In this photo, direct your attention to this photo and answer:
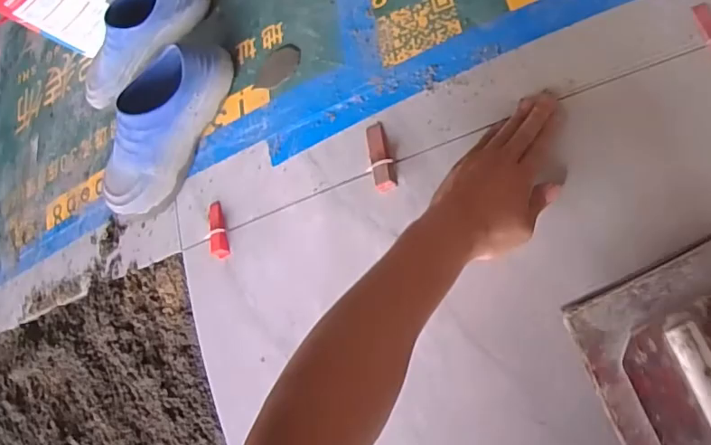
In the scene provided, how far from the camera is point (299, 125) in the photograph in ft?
2.166

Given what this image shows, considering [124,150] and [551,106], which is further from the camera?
[124,150]

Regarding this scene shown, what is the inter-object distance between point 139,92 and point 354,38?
1.047 feet

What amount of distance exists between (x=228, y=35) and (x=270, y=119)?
0.164 metres

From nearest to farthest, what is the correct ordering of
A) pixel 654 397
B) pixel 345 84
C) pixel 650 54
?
pixel 654 397, pixel 650 54, pixel 345 84

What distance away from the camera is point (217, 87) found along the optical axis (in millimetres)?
703

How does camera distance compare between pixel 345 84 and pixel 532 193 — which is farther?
pixel 345 84

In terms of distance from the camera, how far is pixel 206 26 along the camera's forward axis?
2.527ft

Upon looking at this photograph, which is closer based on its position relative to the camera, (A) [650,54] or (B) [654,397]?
(B) [654,397]

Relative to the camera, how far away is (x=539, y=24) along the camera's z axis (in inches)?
21.10

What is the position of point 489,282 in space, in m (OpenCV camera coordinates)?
(0.127, 0.058, 0.524)

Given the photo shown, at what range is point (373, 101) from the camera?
2.021 ft

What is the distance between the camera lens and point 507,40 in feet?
1.806

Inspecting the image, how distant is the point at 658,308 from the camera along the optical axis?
385 millimetres

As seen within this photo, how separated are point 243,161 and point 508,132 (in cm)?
34.5

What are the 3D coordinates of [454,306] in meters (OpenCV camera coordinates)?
(0.095, 0.082, 0.538)

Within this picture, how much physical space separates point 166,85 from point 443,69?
1.183 feet

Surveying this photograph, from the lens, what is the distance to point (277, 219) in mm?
656

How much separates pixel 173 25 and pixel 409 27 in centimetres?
36.7

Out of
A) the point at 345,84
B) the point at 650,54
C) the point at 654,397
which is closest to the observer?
the point at 654,397

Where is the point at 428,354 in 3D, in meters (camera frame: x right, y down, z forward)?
(0.067, 0.132, 0.548)

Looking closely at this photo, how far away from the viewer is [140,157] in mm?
690

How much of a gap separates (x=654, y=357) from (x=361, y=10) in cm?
50.2
